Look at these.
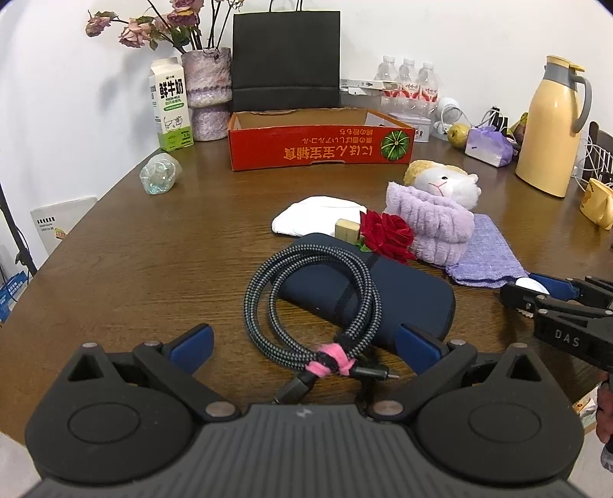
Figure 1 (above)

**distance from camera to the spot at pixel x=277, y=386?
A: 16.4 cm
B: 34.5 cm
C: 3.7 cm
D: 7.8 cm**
A: 16.4 cm

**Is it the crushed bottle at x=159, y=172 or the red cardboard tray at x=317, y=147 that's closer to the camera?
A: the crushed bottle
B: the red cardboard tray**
A: the crushed bottle

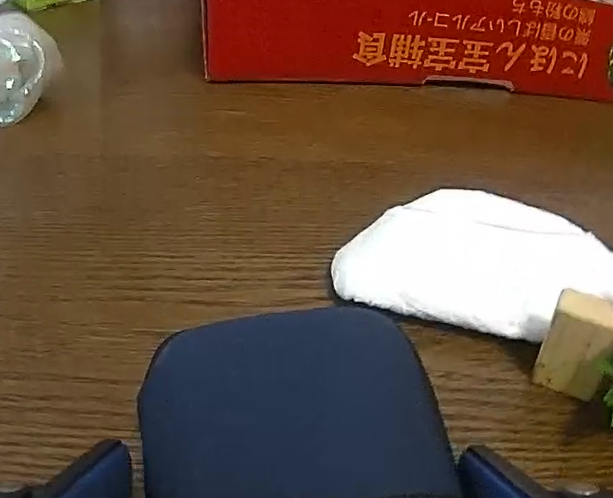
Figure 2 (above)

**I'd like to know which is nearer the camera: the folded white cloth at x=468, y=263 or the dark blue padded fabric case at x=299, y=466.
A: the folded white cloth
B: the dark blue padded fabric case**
B: the dark blue padded fabric case

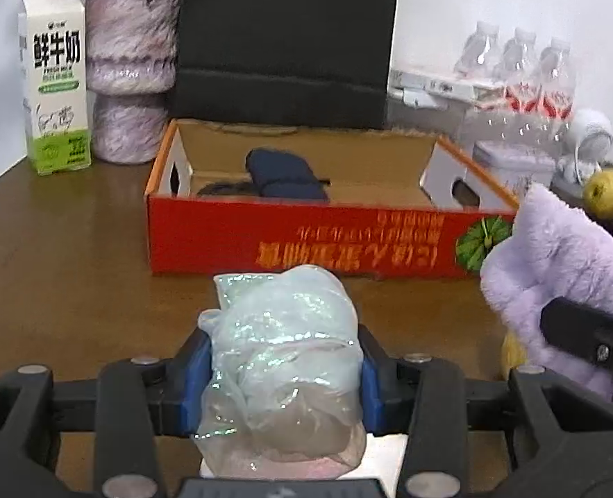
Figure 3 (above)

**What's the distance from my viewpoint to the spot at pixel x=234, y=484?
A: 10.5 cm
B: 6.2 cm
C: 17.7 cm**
B: 6.2 cm

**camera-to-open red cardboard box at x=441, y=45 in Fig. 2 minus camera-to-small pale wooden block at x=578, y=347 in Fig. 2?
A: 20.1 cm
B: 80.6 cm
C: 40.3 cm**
A: 20.1 cm

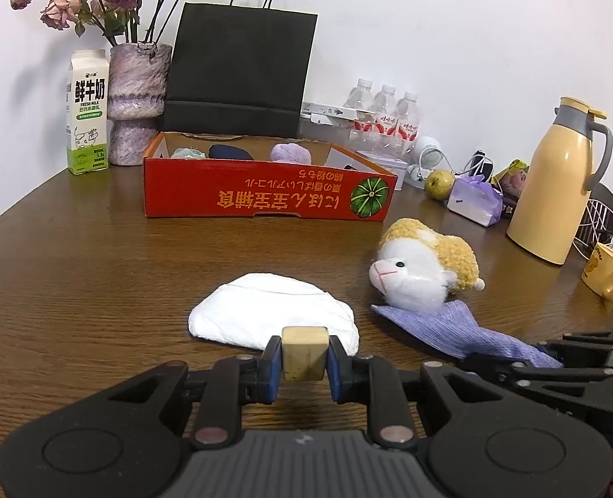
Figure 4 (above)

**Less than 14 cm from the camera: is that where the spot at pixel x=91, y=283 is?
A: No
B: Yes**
A: No

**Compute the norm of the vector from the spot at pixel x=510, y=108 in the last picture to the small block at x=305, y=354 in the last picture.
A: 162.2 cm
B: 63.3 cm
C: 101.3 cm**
C: 101.3 cm

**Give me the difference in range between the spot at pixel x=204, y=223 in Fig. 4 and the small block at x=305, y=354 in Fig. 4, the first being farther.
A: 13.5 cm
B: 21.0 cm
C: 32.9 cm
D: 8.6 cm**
B: 21.0 cm

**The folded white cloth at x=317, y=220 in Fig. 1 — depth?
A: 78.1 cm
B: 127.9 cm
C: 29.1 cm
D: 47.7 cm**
C: 29.1 cm

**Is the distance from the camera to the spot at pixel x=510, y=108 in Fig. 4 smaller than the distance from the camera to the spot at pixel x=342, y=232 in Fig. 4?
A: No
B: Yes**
A: No

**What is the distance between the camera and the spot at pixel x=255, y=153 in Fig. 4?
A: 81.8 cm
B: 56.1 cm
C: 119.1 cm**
B: 56.1 cm

